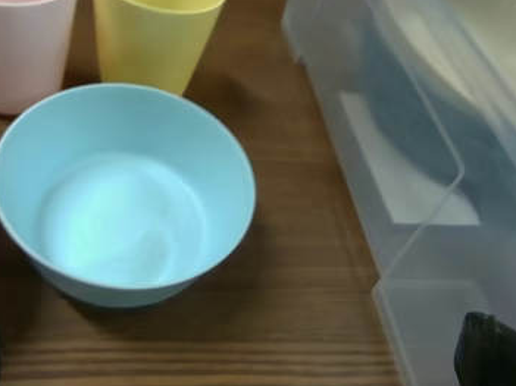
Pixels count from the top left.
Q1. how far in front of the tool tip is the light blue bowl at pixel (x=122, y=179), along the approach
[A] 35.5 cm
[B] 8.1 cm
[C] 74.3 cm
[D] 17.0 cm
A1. [D] 17.0 cm

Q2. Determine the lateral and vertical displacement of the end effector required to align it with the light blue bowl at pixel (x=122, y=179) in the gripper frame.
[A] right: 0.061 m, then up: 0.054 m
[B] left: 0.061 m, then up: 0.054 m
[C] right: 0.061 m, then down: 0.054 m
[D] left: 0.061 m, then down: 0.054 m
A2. [D] left: 0.061 m, then down: 0.054 m

